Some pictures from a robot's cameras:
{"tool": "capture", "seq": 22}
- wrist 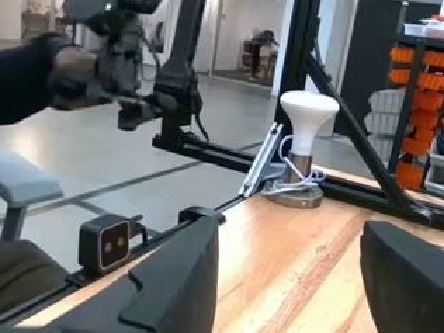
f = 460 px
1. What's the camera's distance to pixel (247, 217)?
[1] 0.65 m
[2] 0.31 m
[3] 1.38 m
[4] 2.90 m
[1]
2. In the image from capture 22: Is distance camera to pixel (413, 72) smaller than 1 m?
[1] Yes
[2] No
[2]
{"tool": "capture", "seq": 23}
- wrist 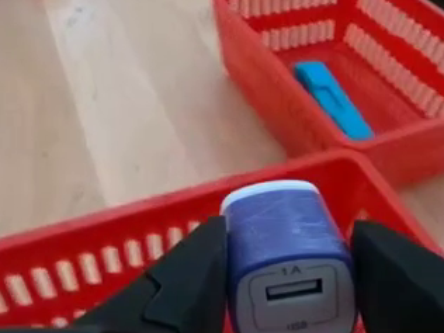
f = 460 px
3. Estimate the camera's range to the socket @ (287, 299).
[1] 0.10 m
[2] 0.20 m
[1]
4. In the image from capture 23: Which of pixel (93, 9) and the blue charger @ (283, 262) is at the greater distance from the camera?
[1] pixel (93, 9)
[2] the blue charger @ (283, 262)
[1]
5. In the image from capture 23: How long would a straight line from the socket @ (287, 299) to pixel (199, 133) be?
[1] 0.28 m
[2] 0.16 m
[2]
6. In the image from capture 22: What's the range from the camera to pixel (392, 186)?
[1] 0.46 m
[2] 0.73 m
[2]
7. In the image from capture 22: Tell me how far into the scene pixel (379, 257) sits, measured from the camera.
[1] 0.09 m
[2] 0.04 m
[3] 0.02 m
[1]
